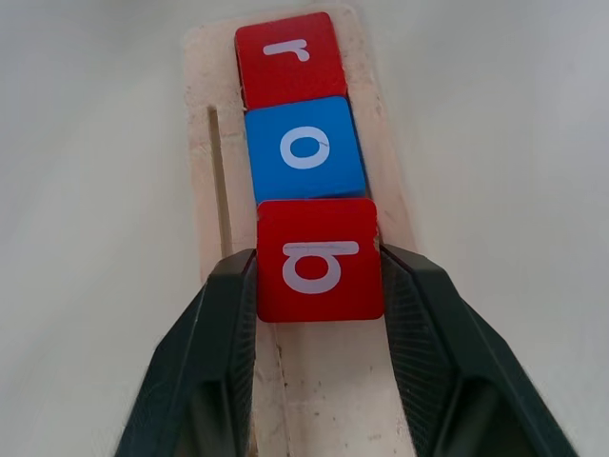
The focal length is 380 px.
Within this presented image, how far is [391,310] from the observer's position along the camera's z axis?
0.087m

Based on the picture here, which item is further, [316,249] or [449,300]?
[316,249]

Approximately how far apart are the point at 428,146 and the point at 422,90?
20mm

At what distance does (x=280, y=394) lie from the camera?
0.099 m

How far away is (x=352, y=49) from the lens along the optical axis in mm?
125

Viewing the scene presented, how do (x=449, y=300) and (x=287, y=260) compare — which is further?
(x=287, y=260)

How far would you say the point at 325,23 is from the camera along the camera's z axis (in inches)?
4.76

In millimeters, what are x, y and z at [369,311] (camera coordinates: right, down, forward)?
(17, 21, 92)

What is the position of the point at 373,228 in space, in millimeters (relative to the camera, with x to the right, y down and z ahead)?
(19, 0, 94)

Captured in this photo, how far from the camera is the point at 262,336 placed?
10.4 centimetres

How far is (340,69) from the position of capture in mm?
116

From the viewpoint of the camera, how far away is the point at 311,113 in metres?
0.113

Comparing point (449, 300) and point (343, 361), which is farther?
point (343, 361)

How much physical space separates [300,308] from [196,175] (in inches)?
2.22

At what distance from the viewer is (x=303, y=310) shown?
0.093 m

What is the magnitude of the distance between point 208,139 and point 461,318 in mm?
92

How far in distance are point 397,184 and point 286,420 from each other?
0.073m

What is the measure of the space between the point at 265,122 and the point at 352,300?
5.9 centimetres

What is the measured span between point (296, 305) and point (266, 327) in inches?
0.68

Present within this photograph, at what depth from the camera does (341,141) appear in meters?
0.110

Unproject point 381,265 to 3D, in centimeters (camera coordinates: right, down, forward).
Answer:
(2.0, 0.9, 9.4)
